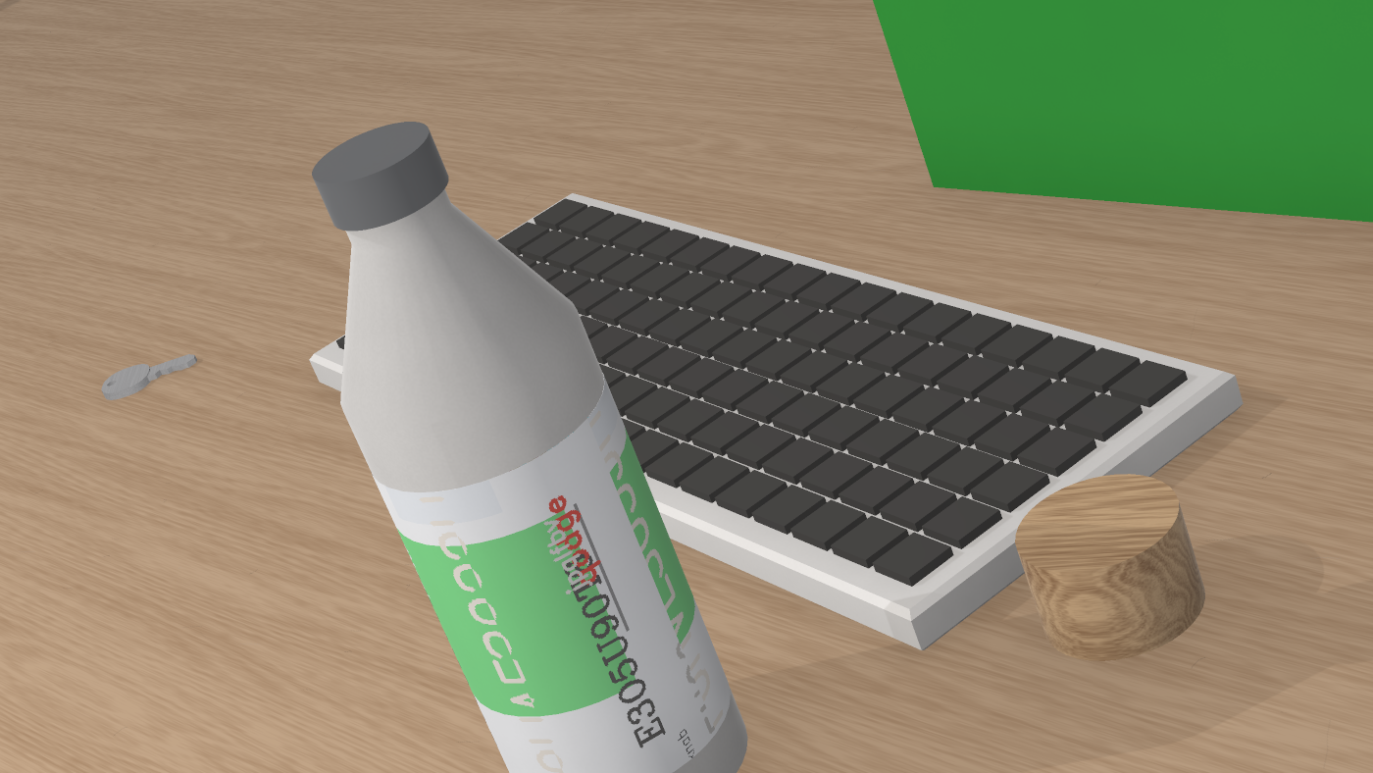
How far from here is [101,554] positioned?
936 mm

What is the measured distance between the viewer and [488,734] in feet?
2.463

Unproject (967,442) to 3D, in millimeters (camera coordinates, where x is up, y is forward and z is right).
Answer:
(-17, 770, 83)

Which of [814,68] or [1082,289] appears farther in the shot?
[814,68]

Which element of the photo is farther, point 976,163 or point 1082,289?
point 976,163

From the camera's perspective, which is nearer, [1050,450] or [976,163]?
[1050,450]

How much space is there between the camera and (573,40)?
1.242 metres

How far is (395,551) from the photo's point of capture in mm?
864

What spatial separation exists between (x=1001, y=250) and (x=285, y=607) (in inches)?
10.70

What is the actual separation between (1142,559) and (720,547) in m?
0.155

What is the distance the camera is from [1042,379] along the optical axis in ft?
2.574

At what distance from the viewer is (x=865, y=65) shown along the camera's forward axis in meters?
1.092

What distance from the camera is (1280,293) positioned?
81.5cm

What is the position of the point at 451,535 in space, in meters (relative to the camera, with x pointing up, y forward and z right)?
(-0.036, 0.642, -0.058)

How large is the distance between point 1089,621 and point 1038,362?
135 mm

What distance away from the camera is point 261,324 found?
1070 millimetres

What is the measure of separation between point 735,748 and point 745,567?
90 millimetres
